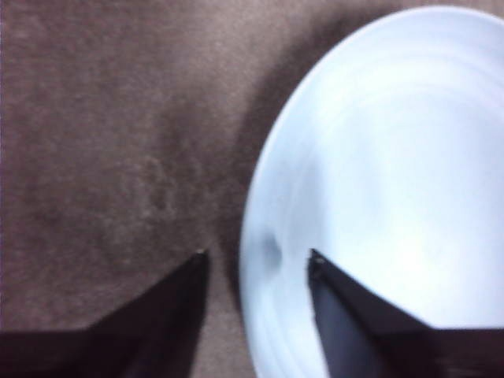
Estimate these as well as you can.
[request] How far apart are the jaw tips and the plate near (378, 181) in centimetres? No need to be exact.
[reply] About 7 cm
